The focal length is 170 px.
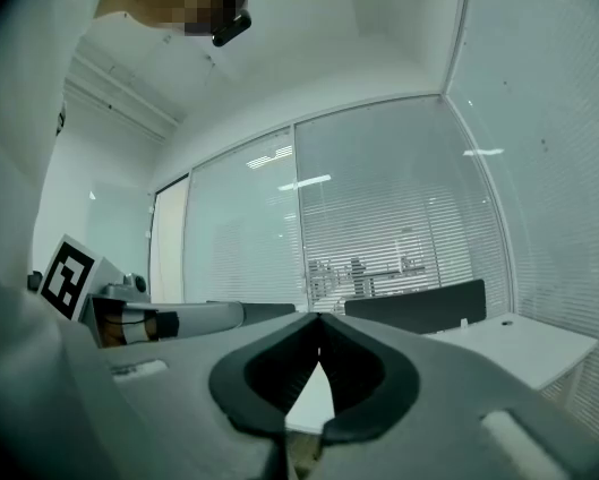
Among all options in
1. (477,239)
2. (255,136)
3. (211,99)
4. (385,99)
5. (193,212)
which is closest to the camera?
(477,239)

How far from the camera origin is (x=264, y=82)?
56.95 inches

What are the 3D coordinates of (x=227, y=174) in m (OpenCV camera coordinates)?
(-0.662, -0.573, 1.438)

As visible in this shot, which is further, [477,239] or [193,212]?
[193,212]

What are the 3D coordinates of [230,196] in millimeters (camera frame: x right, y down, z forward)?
(-585, -358, 1379)

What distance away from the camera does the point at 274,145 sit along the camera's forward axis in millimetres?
1265

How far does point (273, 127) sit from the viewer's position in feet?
4.15

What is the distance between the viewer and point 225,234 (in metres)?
1.34

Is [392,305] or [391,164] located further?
[391,164]

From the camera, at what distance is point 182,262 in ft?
5.05

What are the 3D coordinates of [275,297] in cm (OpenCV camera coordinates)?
(-15.8, 37.3, 110.5)

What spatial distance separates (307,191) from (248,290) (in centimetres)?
79.7

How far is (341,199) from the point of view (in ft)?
3.29

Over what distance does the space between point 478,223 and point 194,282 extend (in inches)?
84.75

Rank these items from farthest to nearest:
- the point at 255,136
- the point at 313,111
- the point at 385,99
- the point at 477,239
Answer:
1. the point at 255,136
2. the point at 313,111
3. the point at 385,99
4. the point at 477,239

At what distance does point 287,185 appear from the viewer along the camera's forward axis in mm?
1169

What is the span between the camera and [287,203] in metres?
1.15

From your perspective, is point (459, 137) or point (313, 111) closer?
point (459, 137)

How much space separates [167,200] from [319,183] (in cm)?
198.5

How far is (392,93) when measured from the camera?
0.91m

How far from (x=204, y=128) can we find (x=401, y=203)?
2245 millimetres

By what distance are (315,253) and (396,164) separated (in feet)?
2.44

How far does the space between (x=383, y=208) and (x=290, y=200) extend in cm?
60.2
